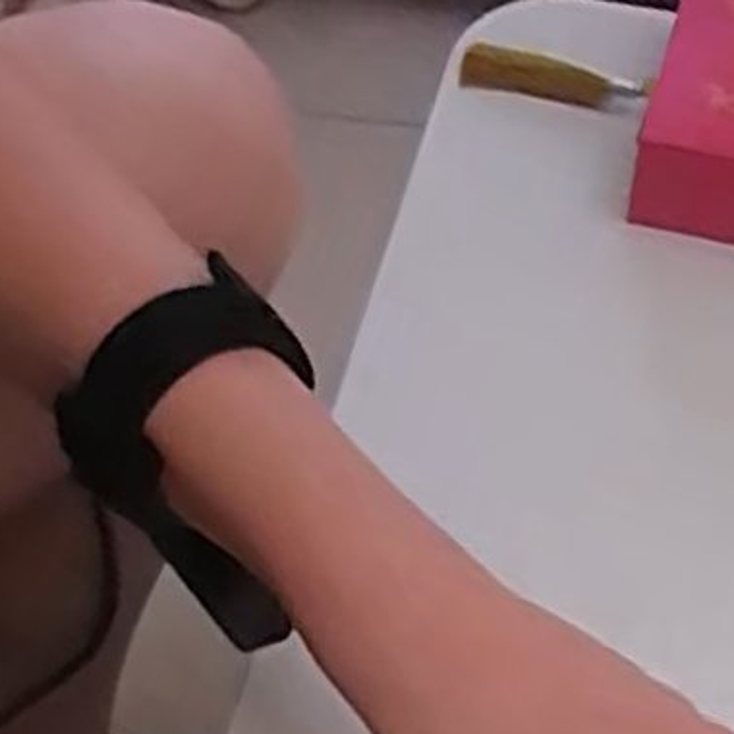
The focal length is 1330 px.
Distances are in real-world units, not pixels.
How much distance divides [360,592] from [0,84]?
169mm

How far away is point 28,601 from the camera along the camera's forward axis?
1.681ft

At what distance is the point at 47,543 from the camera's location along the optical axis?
0.50 meters

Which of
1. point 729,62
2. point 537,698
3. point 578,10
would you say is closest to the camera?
point 537,698

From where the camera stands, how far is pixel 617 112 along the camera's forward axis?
0.55 meters

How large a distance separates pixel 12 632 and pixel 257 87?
236 millimetres

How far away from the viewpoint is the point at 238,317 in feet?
1.09

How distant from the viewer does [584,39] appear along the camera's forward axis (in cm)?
56.4

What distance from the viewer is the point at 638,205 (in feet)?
1.70

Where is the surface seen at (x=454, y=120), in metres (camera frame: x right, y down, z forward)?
(0.037, -0.102, 0.562)

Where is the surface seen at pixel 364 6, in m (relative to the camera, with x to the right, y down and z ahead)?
(-0.001, -0.293, 1.111)

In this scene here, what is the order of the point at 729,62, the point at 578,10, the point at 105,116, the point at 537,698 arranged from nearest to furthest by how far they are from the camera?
1. the point at 537,698
2. the point at 105,116
3. the point at 729,62
4. the point at 578,10

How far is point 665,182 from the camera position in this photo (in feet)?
1.65

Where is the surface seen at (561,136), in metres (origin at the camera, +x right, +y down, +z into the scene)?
(0.080, -0.095, 0.551)

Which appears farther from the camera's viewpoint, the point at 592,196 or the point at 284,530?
the point at 592,196

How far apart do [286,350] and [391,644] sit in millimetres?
85

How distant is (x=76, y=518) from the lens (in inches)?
19.27

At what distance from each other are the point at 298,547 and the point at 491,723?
5.8 cm

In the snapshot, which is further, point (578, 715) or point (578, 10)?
point (578, 10)

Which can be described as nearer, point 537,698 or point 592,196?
point 537,698

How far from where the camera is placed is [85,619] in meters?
0.51

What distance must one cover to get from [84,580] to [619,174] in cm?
26.4

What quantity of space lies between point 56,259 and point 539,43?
0.29 metres
